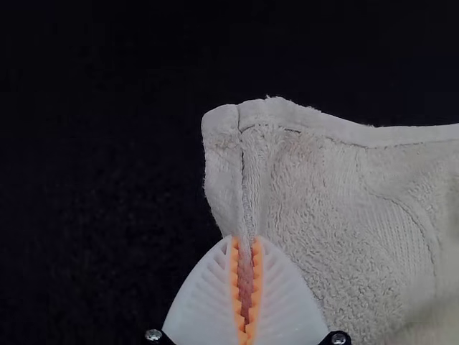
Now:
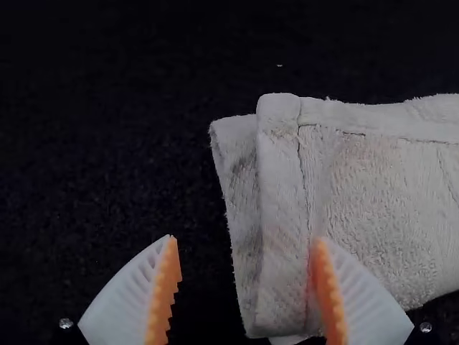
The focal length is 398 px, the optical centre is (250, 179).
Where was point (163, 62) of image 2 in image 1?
[152, 262]
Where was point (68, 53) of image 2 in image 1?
[52, 241]
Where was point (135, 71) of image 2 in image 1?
[126, 273]
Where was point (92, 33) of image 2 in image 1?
[71, 216]
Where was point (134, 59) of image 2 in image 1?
[122, 257]
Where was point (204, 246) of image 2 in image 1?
out of view
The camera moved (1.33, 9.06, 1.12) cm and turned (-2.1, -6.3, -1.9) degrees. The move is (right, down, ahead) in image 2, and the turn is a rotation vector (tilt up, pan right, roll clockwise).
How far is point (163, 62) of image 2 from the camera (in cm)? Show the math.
Same point in image 1: (152, 262)
Lens distortion: too large to triangulate
Estimated depth ≈ 18.3 cm
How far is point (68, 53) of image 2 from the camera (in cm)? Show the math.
Same point in image 1: (52, 241)
Lens distortion: too large to triangulate
Estimated depth ≈ 18.2 cm
